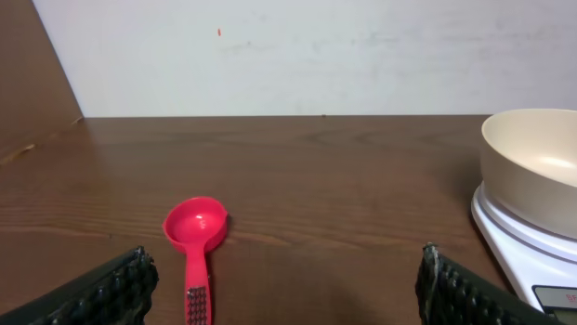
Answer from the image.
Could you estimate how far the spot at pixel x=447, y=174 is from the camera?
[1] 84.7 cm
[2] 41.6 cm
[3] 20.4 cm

2

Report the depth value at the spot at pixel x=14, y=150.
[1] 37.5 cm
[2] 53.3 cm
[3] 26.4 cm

2

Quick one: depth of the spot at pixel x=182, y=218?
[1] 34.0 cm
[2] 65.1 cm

1

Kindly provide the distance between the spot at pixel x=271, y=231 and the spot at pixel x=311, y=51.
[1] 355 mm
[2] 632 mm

1

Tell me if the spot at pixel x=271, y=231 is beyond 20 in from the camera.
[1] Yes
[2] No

2

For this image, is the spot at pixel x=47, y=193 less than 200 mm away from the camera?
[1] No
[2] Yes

1

